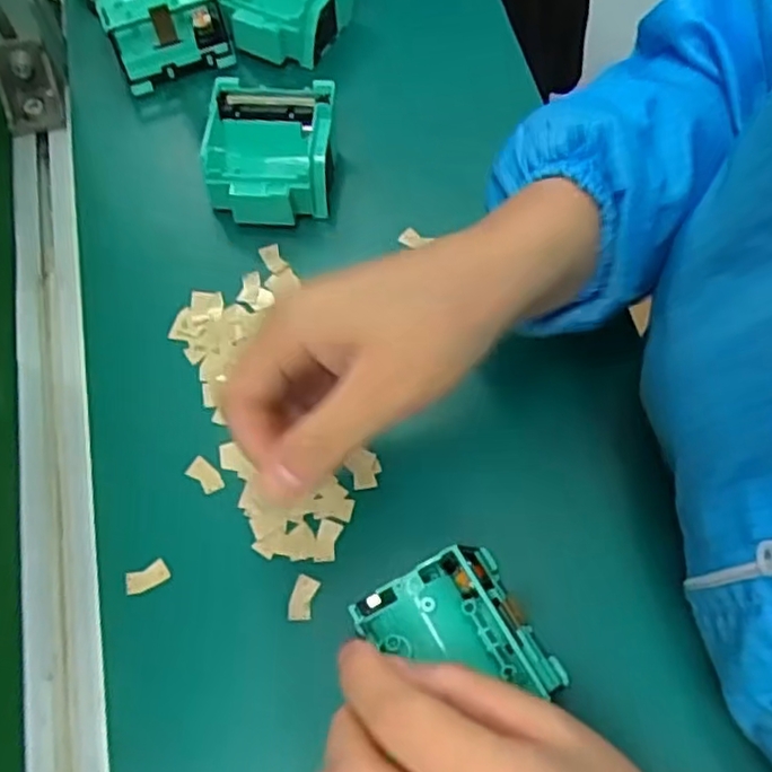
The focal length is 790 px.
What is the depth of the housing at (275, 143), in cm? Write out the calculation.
Edges: (267, 87), (267, 226)
True size ~ 8.1 cm
Apparent size = 226 - 87 = 139 px
Depth = focal length * true size / apparent size = 790 * 8.1 / 139 = 46.0 cm
